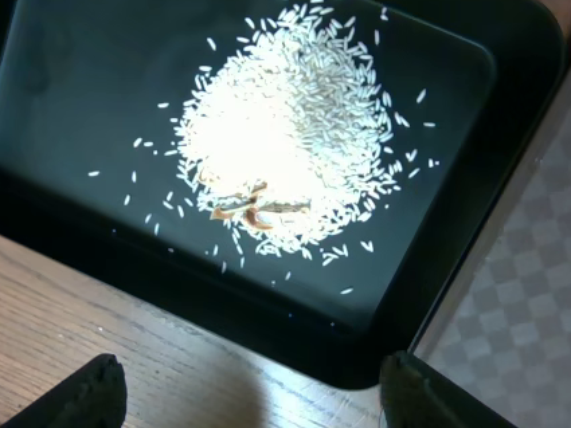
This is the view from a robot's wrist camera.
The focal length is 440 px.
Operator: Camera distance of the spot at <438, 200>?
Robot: That's 23.2 centimetres.
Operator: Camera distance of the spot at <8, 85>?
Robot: That's 23.7 centimetres.
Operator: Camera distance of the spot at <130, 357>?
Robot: That's 26.2 centimetres.
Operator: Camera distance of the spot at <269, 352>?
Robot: That's 21.4 centimetres.
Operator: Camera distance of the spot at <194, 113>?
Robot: That's 23.2 centimetres.
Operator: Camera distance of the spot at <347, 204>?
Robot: That's 23.5 centimetres.
